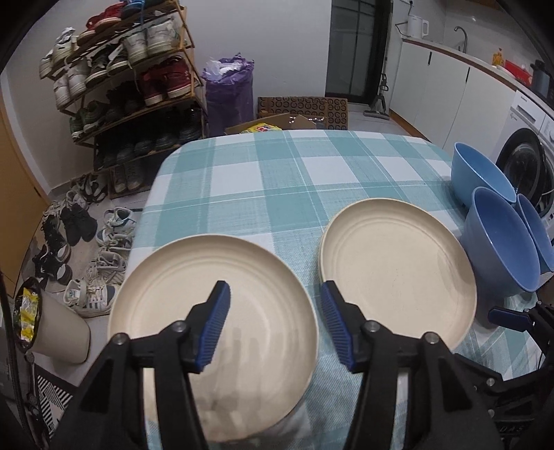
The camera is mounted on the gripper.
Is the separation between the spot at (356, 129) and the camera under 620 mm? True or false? false
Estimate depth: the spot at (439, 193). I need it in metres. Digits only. 0.306
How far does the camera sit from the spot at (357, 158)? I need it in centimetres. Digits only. 35.5
